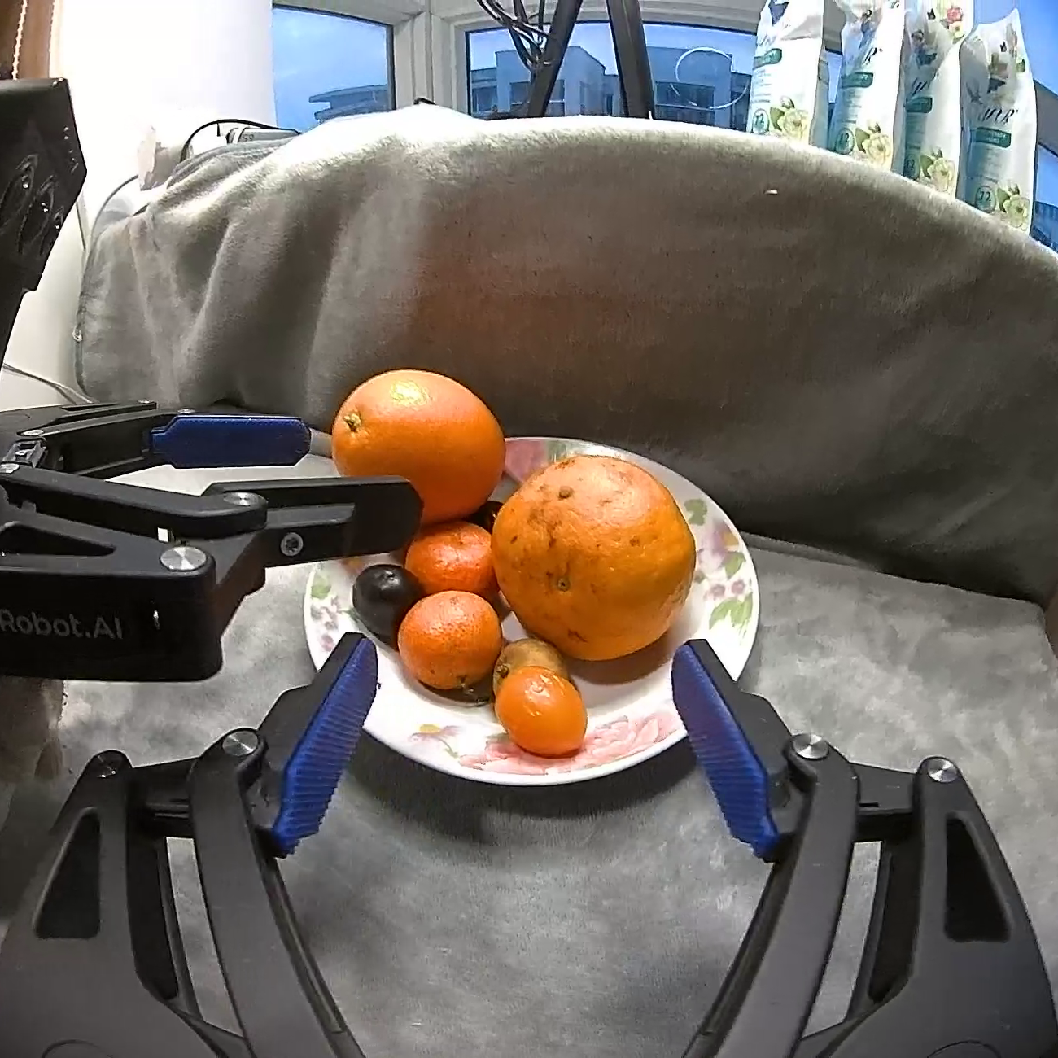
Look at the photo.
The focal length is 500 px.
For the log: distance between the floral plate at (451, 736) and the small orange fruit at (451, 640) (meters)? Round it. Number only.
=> 0.03
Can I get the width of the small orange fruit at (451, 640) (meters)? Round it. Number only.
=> 0.04
